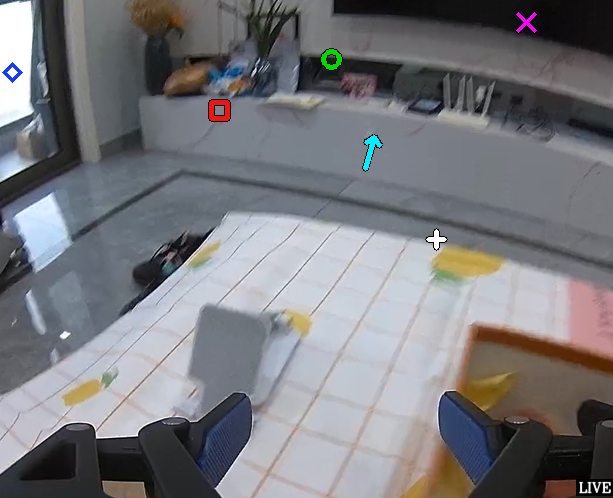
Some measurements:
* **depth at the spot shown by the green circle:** 1.87m.
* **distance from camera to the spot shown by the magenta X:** 1.33m.
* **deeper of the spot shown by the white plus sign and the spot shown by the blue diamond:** The spot shown by the blue diamond.
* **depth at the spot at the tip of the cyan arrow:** 1.68m.
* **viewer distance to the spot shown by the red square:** 1.93m.
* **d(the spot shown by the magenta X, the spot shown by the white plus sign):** 0.91m.
